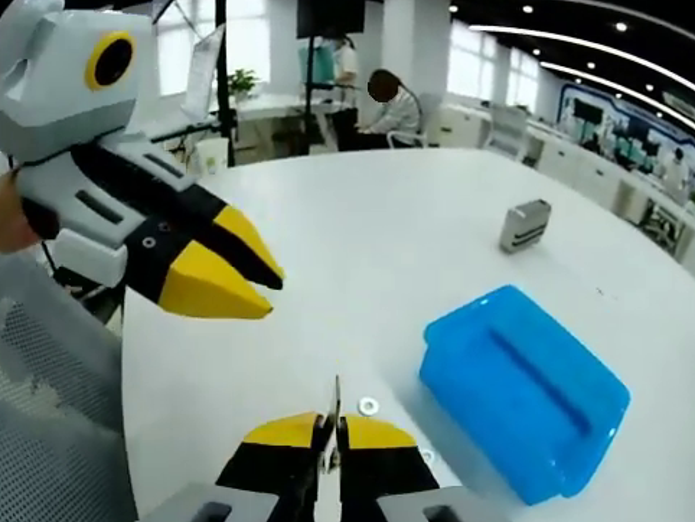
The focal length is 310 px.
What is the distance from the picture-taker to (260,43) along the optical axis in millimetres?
3376

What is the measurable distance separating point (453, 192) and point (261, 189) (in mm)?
385

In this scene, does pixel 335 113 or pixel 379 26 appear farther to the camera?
pixel 379 26

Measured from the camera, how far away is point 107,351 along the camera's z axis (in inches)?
8.61

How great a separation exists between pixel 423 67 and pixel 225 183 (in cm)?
397.0

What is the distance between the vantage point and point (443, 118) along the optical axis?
321.4cm

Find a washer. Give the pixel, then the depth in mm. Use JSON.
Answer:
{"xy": [368, 405], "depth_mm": 214}

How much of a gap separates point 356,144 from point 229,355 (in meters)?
2.30

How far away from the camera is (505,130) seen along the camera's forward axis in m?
2.48

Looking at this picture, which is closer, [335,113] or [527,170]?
[527,170]

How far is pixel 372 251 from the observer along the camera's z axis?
0.39 m

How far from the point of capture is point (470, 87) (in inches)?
176.78

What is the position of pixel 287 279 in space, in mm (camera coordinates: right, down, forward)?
(-67, 20, 335)

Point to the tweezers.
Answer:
(338, 403)

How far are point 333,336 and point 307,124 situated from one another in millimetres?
1907

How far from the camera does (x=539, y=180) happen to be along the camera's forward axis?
794 millimetres

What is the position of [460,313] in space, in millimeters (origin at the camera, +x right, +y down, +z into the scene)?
(92, 42, 232)

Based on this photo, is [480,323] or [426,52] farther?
[426,52]

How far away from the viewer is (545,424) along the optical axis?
19.1 cm
